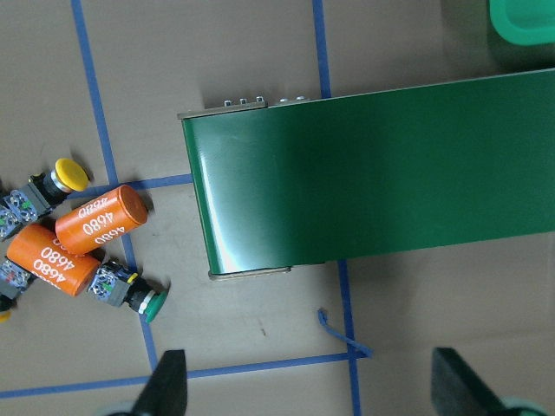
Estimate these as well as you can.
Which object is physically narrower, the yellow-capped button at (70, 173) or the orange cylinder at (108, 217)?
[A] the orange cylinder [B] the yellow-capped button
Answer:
B
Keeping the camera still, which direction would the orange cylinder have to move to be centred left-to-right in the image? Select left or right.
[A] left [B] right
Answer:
B
